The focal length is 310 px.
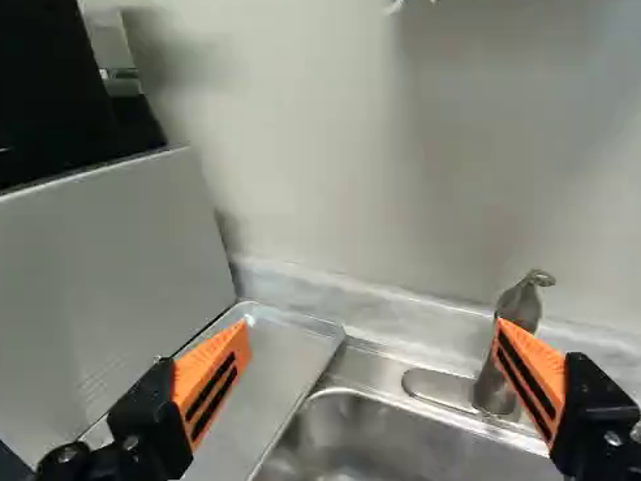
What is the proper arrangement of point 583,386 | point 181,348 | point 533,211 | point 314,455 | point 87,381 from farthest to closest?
point 181,348, point 314,455, point 87,381, point 533,211, point 583,386

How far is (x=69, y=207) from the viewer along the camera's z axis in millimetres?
377

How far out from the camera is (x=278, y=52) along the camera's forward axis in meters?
0.452

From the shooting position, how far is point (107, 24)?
43.6 cm

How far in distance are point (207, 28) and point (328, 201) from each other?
29.7cm

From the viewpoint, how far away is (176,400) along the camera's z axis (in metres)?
0.123

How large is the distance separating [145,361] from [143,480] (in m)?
0.443

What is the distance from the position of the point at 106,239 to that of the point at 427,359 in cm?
48.0

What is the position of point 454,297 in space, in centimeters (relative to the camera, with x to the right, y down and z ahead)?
(21.8, 9.4, 48.0)

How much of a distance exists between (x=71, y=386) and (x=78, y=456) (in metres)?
0.373

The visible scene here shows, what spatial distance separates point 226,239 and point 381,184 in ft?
1.178

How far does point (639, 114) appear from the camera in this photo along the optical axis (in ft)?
0.927

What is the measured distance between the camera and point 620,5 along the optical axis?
261 millimetres

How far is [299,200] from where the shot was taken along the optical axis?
1.786ft

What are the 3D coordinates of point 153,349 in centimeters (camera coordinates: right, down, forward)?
(-24.4, 16.3, 49.1)

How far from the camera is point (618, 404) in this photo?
90 millimetres

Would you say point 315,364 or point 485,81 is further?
point 315,364

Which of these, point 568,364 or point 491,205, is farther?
point 491,205

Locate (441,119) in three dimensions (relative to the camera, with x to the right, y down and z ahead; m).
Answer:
(0.152, -0.153, 0.383)

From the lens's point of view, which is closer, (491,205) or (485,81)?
(485,81)

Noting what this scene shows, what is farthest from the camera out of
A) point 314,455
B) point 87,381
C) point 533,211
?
point 314,455

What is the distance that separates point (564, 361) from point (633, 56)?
0.349 meters

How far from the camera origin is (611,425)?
3.49 inches
